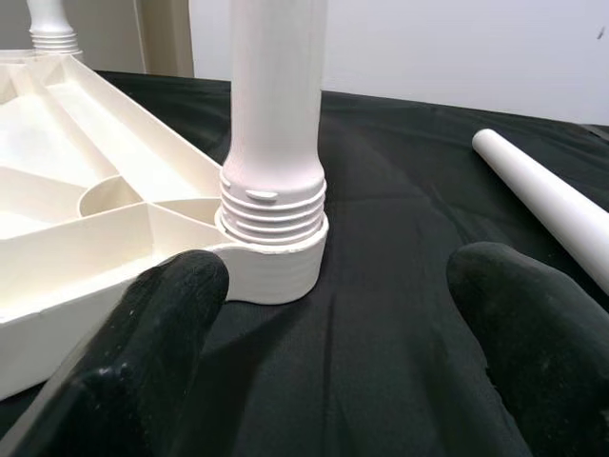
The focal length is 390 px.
For the surface at column 191, row 155 and the surface at column 324, row 280, whose distance to the camera is larger? -> The surface at column 191, row 155
Which is nearer in depth, the surface at column 116, row 274 or the surface at column 540, row 241? -> The surface at column 116, row 274
the camera and the surface at column 489, row 245 more than 18 centimetres apart? -> No
Work out how far the surface at column 590, row 274 is from the camera's viewpoint. Measure in cm. -> 18.3 centimetres
Report the point-to-point distance between the surface at column 191, row 155 and the surface at column 540, row 241. Measure in cm. -> 21.2 centimetres
